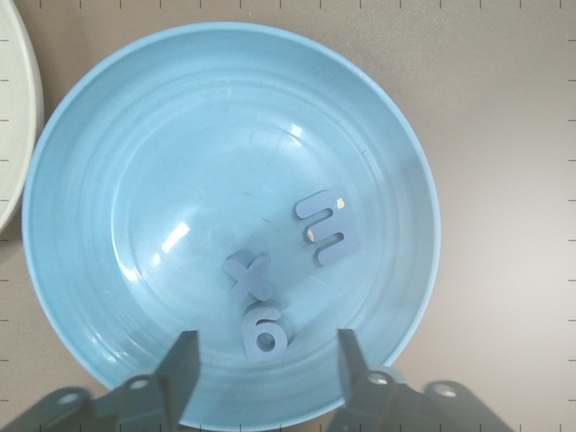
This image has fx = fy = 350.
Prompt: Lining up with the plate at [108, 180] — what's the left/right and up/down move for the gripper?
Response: 3.3 in to the left / 3.0 in up.

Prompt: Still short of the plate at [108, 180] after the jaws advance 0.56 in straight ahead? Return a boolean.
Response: True

